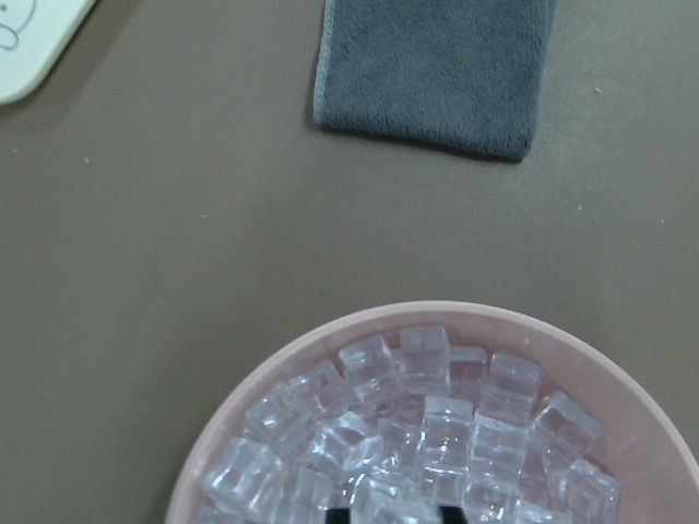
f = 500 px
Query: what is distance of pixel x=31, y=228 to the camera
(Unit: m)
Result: 0.288 m
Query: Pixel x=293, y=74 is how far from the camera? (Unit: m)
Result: 0.293 m
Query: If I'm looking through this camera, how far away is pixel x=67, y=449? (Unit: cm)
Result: 27.9 cm
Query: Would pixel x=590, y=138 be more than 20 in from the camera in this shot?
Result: no
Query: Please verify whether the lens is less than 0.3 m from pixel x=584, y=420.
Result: yes
